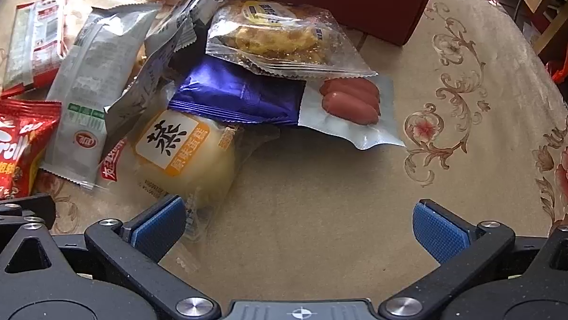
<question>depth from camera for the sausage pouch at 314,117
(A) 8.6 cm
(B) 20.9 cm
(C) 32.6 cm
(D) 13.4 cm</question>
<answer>(B) 20.9 cm</answer>
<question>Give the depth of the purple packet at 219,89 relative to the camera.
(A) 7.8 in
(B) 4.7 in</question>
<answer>(A) 7.8 in</answer>
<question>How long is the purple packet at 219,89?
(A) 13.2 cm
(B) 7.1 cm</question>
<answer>(B) 7.1 cm</answer>
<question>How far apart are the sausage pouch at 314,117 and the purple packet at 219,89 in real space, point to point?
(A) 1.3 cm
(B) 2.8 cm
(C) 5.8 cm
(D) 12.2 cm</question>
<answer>(C) 5.8 cm</answer>
